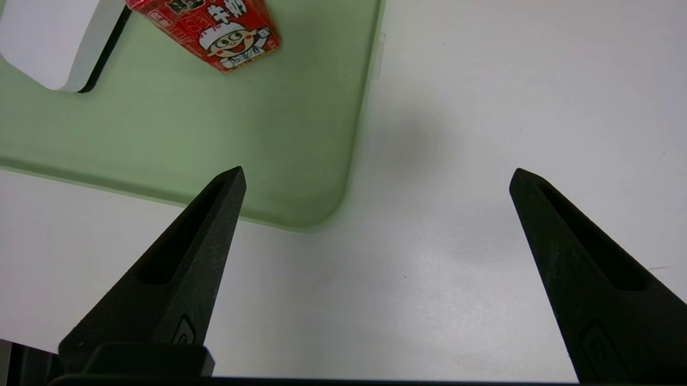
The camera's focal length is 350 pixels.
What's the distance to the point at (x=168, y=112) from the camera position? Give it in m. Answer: 0.250
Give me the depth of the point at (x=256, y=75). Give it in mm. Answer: 241
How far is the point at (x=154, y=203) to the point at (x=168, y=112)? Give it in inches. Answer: 2.7
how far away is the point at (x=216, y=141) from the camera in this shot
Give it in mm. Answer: 247
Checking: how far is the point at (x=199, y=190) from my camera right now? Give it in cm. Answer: 25.1
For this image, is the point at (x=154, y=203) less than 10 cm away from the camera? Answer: No
